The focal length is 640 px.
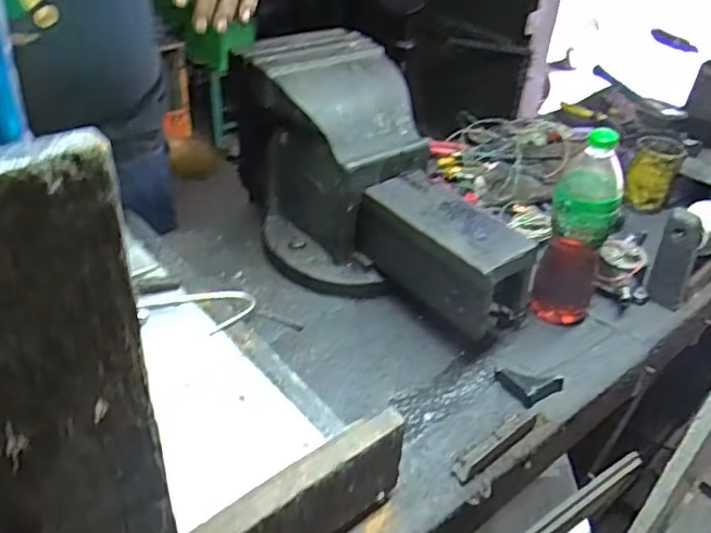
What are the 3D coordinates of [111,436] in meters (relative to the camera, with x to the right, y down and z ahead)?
(-0.134, 0.093, 0.353)

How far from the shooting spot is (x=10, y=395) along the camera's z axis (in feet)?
0.971

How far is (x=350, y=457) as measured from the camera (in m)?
0.551

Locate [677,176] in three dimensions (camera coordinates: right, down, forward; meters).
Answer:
(0.586, -0.163, 1.168)

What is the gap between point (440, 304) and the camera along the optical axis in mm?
800

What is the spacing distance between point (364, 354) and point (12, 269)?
569mm

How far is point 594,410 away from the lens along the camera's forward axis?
800 mm

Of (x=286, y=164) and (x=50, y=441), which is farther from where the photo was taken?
(x=286, y=164)

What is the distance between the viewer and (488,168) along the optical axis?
1160 millimetres

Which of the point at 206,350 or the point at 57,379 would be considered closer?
the point at 57,379

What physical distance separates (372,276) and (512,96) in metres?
2.084

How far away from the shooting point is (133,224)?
3.135 feet

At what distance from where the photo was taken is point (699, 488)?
0.960m

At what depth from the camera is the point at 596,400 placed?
2.621 feet

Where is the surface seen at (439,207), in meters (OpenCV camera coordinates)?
(0.108, -0.076, 0.823)

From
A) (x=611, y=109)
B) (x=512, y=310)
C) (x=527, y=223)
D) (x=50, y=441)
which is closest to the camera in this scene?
(x=50, y=441)

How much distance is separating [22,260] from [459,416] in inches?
22.58

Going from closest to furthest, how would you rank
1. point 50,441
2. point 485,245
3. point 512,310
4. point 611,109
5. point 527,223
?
point 50,441, point 485,245, point 512,310, point 527,223, point 611,109

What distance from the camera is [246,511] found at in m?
0.505

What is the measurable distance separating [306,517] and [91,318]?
31.7 centimetres

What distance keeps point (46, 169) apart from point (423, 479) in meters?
0.526

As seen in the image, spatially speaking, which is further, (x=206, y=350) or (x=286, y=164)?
(x=286, y=164)

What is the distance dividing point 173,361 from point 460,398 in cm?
34.1
